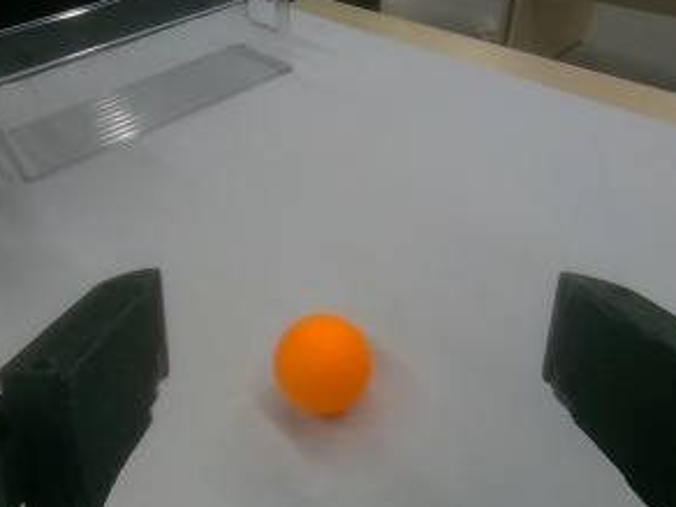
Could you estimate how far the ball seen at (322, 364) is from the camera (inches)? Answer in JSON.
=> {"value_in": 7.6}
